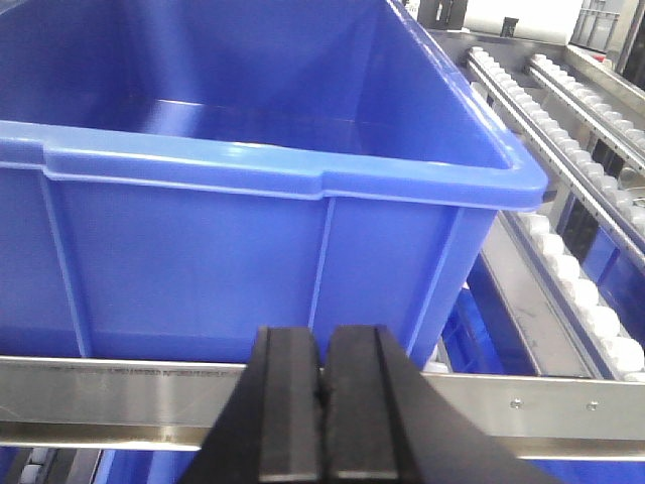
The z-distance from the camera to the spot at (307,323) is 30.3 cm.
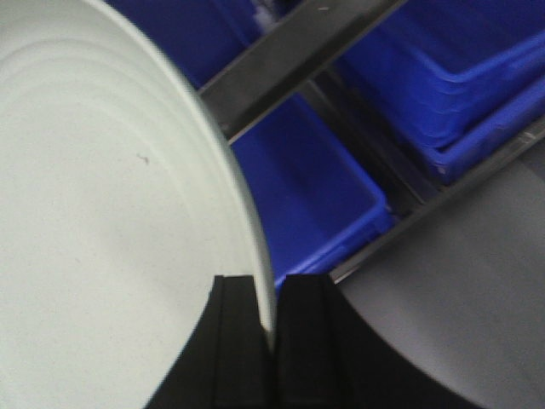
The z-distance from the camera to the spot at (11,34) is 16.0 cm.
